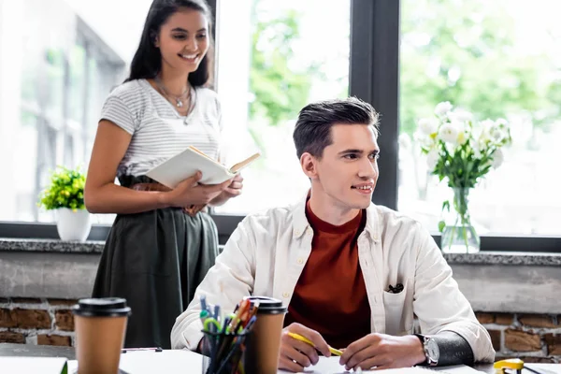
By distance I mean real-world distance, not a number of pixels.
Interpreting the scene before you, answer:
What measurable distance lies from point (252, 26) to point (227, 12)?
137mm

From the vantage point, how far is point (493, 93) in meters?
3.01

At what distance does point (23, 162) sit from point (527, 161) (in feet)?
7.27

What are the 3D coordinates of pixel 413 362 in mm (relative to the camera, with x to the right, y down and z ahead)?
(264, 348, 1410)

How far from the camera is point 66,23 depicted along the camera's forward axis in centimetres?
321

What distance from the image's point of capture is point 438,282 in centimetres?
173

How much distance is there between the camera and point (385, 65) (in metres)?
3.01

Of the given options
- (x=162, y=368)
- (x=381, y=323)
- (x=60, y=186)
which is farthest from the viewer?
(x=60, y=186)

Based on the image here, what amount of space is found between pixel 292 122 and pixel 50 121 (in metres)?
1.09

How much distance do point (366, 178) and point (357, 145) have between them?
93 mm

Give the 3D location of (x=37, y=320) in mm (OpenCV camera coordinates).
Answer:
(-1002, 550, 2938)

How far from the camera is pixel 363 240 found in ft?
6.04

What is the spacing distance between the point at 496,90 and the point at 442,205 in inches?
23.4

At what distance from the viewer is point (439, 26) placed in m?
3.04

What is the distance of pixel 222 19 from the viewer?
3.15m

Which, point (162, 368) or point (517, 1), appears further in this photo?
point (517, 1)

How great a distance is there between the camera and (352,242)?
1.88m

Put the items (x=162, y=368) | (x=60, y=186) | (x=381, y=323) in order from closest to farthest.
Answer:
(x=162, y=368) < (x=381, y=323) < (x=60, y=186)

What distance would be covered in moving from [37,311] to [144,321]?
94cm

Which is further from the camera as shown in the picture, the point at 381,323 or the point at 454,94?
the point at 454,94

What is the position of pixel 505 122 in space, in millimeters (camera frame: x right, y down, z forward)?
(935, -266, 2957)

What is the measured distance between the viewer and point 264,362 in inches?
43.4

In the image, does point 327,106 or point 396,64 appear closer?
point 327,106
